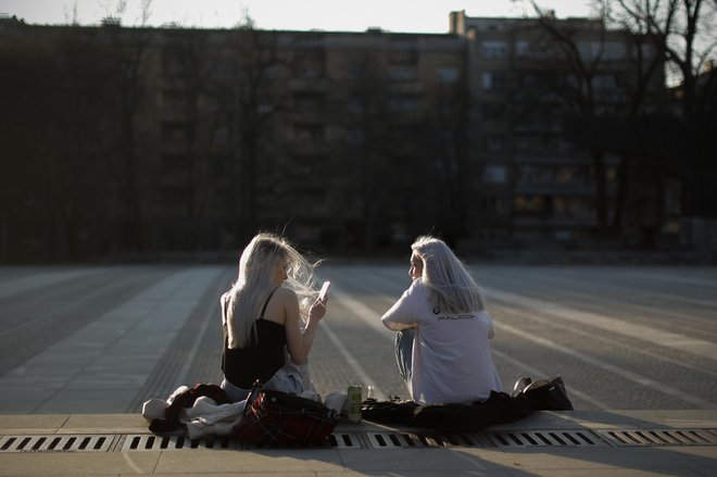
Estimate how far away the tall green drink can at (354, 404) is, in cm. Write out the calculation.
Opposite edges: (355, 385), (352, 422)
Physical size ≈ 26.9 cm
Size in the image = √((355 - 352)² + (422 - 385)²) = 37 px
Focal length ≈ 910 px
Depth = focal length · physical size / size in the image = 910 · 26.9 / 37 = 661.6 cm
